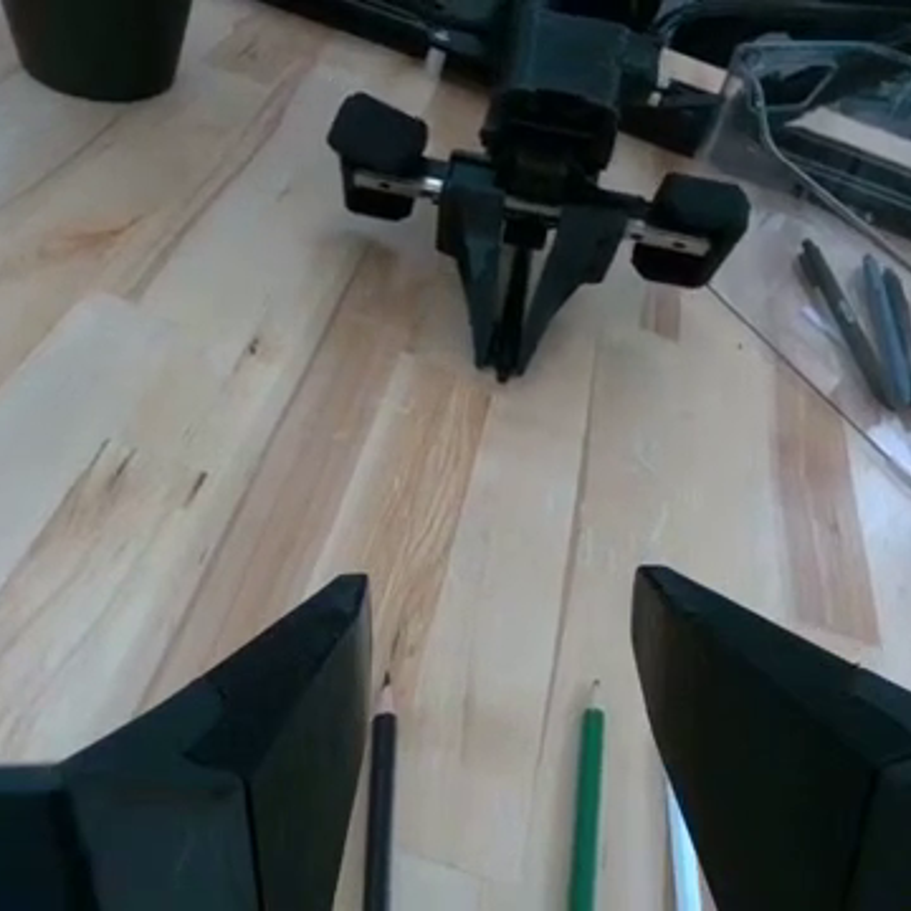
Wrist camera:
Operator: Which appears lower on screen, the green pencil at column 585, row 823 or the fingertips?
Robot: the green pencil at column 585, row 823
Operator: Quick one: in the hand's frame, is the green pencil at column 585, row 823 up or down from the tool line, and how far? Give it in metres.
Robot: down: 0.129 m
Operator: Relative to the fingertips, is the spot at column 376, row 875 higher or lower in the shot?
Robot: lower
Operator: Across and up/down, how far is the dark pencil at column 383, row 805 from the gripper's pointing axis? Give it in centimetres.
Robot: left: 2.2 cm and down: 11.6 cm
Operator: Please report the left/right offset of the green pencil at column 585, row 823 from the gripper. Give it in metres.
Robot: right: 0.038 m
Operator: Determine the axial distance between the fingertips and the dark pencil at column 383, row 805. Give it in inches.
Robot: ~3.5 in
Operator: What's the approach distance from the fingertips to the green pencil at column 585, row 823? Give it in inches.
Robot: ~3.8 in
